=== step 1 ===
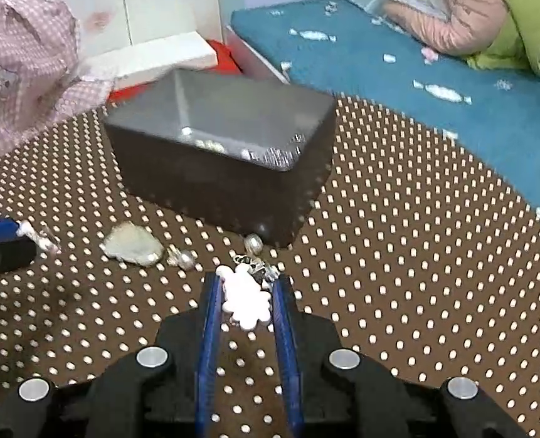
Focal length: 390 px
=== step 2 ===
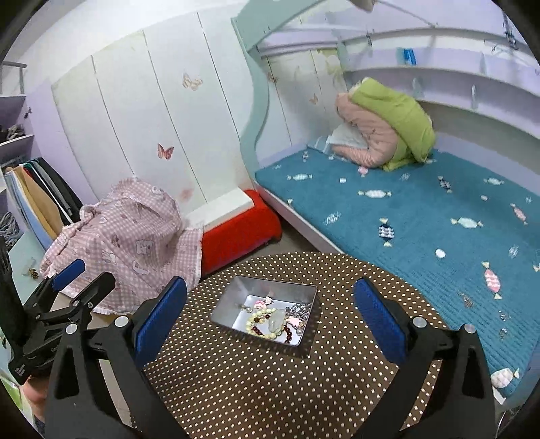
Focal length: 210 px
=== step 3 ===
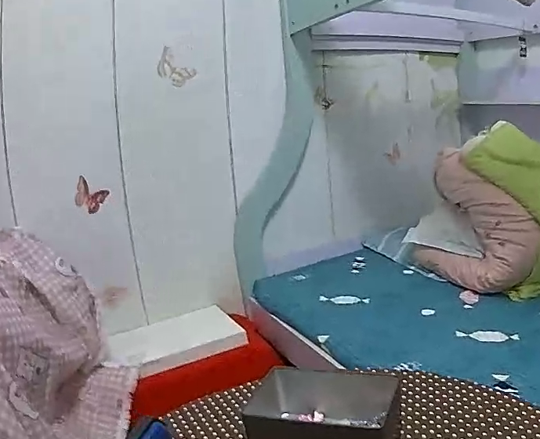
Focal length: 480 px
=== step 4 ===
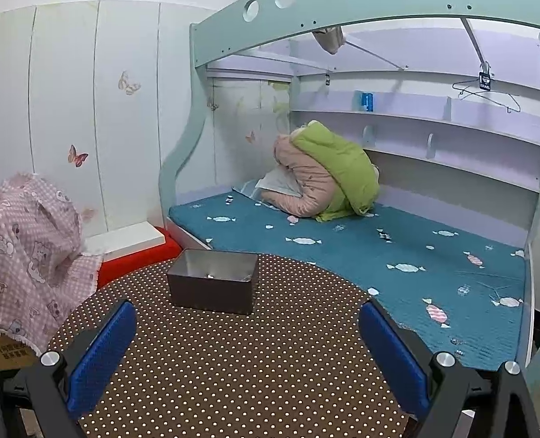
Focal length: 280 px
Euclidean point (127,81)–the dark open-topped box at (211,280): 1483 millimeters.
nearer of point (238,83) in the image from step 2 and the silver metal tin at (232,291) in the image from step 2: The silver metal tin at (232,291) in the image from step 2.
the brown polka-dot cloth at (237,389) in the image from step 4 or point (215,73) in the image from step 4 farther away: Point (215,73) in the image from step 4.
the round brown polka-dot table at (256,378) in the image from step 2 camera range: 247 millimeters.
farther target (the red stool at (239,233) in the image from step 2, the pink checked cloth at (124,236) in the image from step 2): The red stool.
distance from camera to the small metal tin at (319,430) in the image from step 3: 414 millimeters.
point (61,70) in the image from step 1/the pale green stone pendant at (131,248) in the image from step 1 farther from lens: Point (61,70) in the image from step 1.
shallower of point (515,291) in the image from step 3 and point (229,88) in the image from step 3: Point (515,291) in the image from step 3.
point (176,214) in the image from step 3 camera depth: 1723 millimeters.
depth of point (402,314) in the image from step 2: 71 millimeters.
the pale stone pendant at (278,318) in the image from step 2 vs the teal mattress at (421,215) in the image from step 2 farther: The teal mattress.
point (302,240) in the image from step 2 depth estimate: 1484 millimeters.
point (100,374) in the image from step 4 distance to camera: 70 millimeters.
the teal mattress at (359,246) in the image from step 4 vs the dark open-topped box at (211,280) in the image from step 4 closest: The dark open-topped box.
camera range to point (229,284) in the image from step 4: 419 millimeters.
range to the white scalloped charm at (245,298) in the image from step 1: 124 millimeters.
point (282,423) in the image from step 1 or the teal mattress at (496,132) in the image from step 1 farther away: The teal mattress at (496,132) in the image from step 1.
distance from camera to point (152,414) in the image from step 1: 62 millimeters.
